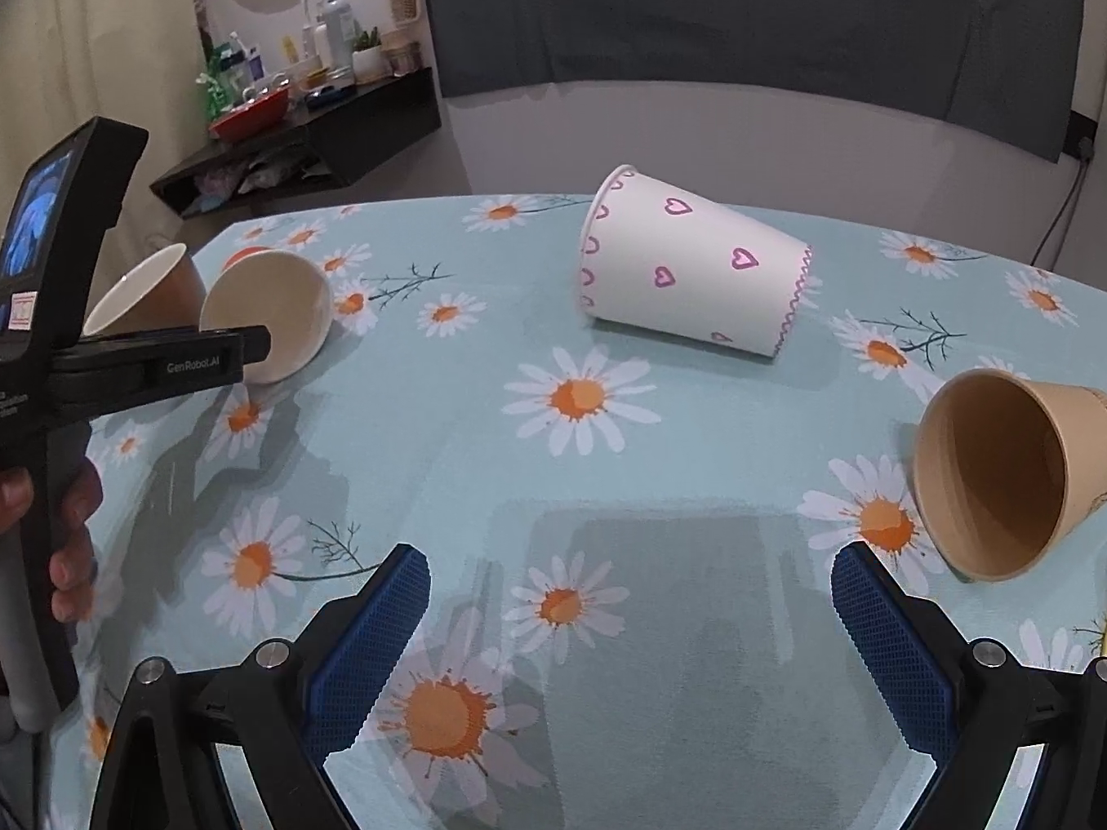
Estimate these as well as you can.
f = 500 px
Q: If the white heart-print cup @ (690, 272) stays put, which way does the brown paper cup @ (1026, 468) go to reach it, right or left?
A: left
Q: Is the white heart-print cup @ (690, 272) too wide for the jaws at an opening of 0.09 m?
A: no
Q: To reach the white heart-print cup @ (690, 272) in this image, which way should the brown paper cup @ (1026, 468) go vertically?
A: up
